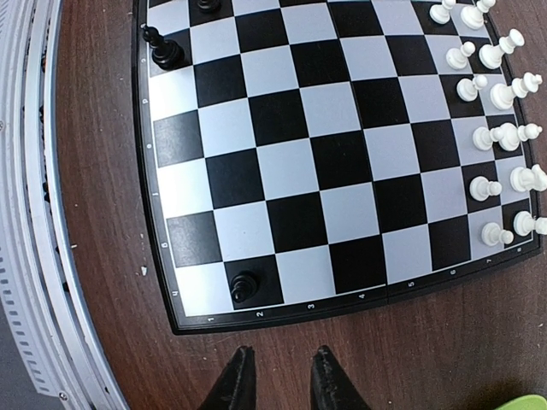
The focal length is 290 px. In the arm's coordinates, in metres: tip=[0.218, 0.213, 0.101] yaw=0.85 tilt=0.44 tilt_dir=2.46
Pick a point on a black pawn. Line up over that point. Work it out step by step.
Black pawn: at (244, 286)
Where the gripper would land: (284, 297)
Gap right in the image ~ -0.024 m
Gap up in the image ~ 0.009 m
Image right, in the arm's axes = (cos(yaw), sin(yaw)) = (cos(0.85), sin(0.85)) = (0.660, 0.751)
Image up, in the arm's axes = (-sin(yaw), cos(yaw)) = (-0.751, 0.660)
Move = gap right * image right + gap up * image up = -0.024 * (0.660, 0.751) + 0.009 * (-0.751, 0.660) = (-0.023, -0.012) m
New position = tip + move = (0.218, 0.213) + (-0.023, -0.012) = (0.195, 0.201) m
Distance to move = sqrt((-0.023)**2 + (-0.012)**2) = 0.026 m
Lined up before moving (within 0.02 m)? 0.026 >= 0.02, so no
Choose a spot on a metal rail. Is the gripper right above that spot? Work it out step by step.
Metal rail: at (34, 213)
Where the gripper would land: (284, 297)
Gap right in the image ~ -0.216 m
Gap up in the image ~ 0.052 m
Image right, in the arm's axes = (cos(yaw), sin(yaw)) = (cos(0.85), sin(0.85)) = (0.660, 0.751)
Image up, in the arm's axes = (-sin(yaw), cos(yaw)) = (-0.751, 0.660)
Move = gap right * image right + gap up * image up = -0.216 * (0.660, 0.751) + 0.052 * (-0.751, 0.660) = (-0.182, -0.128) m
New position = tip + move = (0.218, 0.213) + (-0.182, -0.128) = (0.036, 0.085) m
Distance to move = sqrt((-0.182)**2 + (-0.128)**2) = 0.223 m
Lined up (within 0.02 m)? 0.223 >= 0.02, so no
